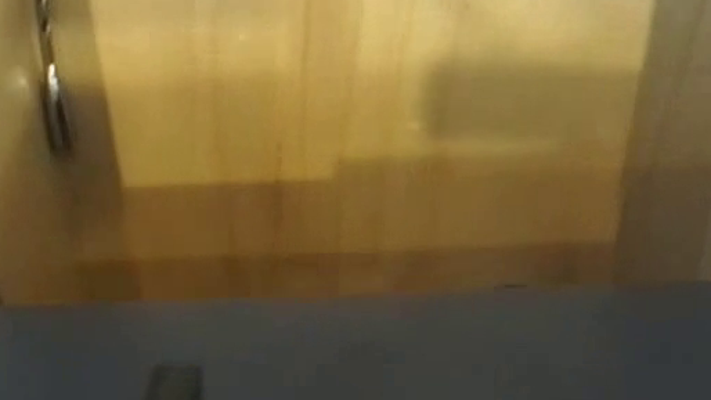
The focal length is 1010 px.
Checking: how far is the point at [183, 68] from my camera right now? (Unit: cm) 36.0 cm from the camera.
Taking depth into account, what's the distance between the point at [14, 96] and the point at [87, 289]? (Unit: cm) ~10.1 cm
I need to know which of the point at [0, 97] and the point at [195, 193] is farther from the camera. The point at [195, 193] is deeper.
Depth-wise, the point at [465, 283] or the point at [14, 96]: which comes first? The point at [14, 96] is closer to the camera.
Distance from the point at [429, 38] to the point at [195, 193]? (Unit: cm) About 10.4 cm apart.
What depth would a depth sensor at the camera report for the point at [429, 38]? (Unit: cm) Its depth is about 35.9 cm.
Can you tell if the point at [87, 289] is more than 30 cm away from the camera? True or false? True.
